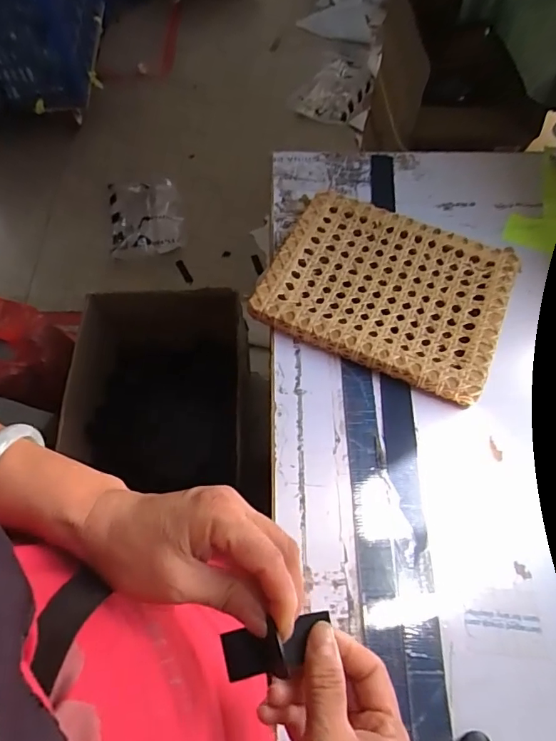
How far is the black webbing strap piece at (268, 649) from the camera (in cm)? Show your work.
Endpoints: (221, 642), (330, 622)
Actual size ≈ 6.3 cm
Size in the image = √((330 − 221)² + (642 − 622)²) = 111 px
Focal length ≈ 470 px
Distance from the camera = focal length × actual size ÷ size in the image = 470 × 6.3 ÷ 111 = 26.7 cm
